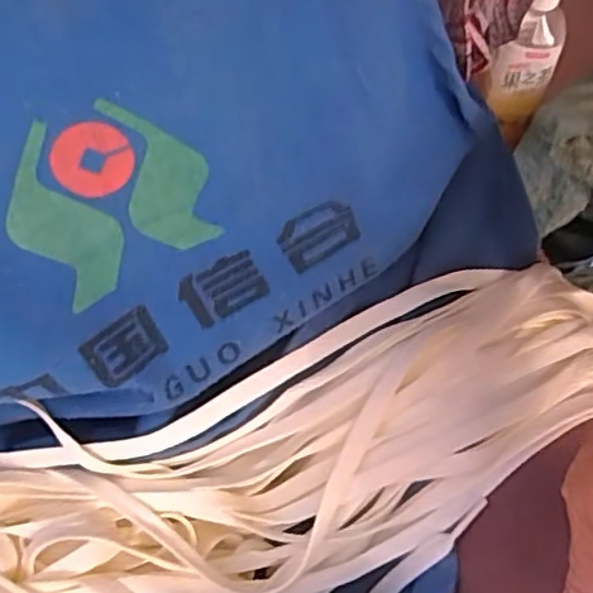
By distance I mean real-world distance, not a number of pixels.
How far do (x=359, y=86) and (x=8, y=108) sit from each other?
0.108 metres

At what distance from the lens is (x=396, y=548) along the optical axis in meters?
0.280

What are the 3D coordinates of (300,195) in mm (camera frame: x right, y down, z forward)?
(1, -36, 260)

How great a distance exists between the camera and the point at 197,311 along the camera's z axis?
0.258 meters

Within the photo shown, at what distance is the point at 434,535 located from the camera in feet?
0.898

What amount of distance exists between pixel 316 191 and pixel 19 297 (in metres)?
0.106

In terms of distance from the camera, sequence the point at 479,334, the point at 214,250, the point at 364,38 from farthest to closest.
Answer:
the point at 479,334
the point at 214,250
the point at 364,38

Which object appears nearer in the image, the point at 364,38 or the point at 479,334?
the point at 364,38

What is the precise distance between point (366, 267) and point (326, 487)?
0.085m

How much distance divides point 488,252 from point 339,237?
8.0 cm

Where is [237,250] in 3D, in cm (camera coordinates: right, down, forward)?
(-2.1, -1.6, 26.3)

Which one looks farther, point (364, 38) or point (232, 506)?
point (232, 506)

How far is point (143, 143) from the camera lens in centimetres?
22.9

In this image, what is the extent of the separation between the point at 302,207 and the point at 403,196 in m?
0.039

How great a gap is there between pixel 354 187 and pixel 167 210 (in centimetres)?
6.7

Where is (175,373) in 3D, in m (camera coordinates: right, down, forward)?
(-0.043, 0.027, 0.257)

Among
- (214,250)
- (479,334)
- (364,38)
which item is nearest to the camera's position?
(364,38)

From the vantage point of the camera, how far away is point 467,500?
272 millimetres

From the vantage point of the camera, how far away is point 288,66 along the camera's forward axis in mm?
227

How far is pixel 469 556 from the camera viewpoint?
27.0 cm

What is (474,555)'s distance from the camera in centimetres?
26.9

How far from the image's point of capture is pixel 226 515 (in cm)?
28.0

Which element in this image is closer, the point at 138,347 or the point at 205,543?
the point at 138,347
